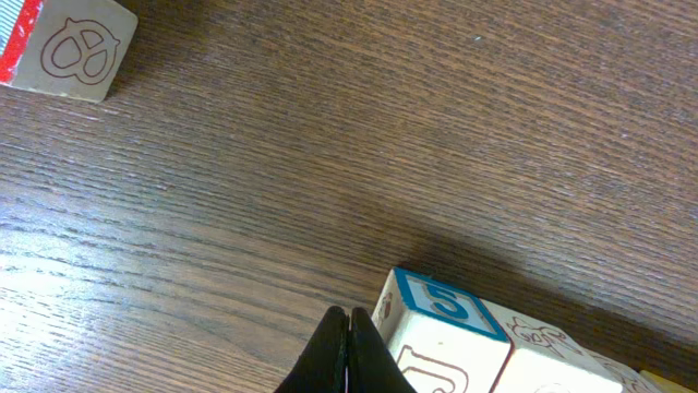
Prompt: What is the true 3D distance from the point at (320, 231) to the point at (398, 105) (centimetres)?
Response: 4.7 cm.

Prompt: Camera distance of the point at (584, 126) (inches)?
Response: 4.3 in.

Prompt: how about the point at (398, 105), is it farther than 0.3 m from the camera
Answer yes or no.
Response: No.

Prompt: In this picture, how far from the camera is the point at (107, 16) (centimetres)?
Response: 9.6 cm.

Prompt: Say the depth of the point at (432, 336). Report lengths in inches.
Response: 3.4 in.

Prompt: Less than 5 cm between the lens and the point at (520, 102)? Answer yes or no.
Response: No.

